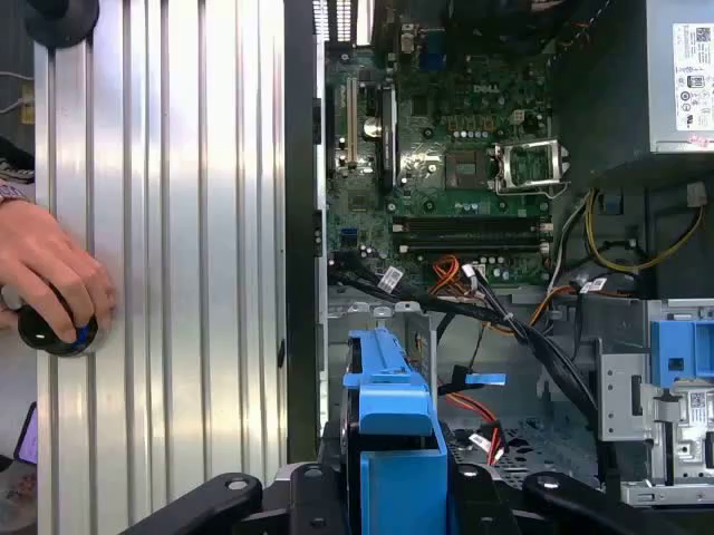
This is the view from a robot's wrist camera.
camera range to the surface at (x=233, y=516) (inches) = 3.9
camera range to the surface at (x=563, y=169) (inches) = 16.8
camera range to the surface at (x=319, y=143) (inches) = 11.8
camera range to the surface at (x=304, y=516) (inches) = 3.6
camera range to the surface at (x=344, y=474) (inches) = 4.6
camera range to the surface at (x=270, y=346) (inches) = 18.3
